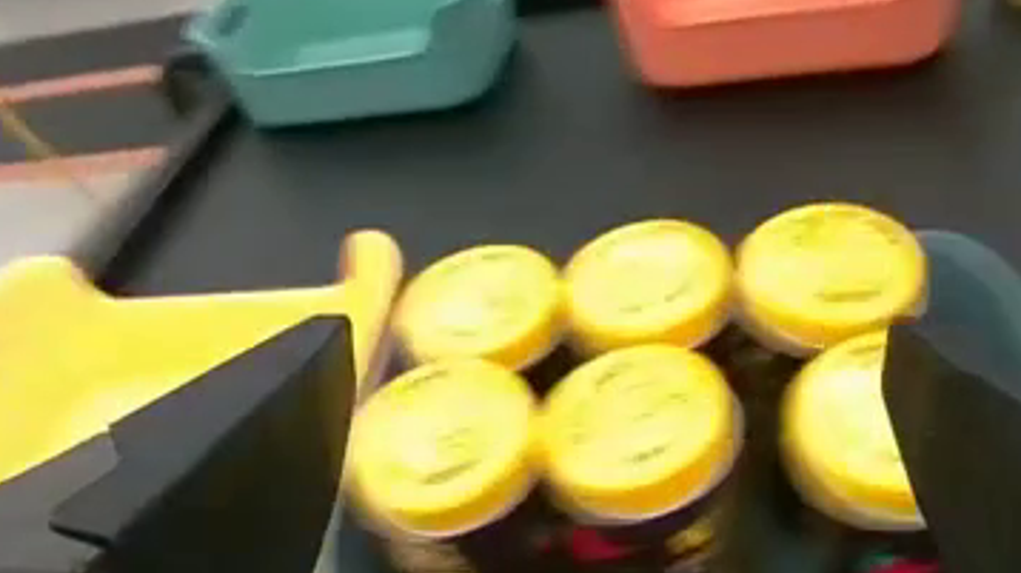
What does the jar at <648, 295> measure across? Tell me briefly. Close to 4.9 centimeters.
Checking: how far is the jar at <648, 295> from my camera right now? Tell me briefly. I'd say 26.8 centimeters.
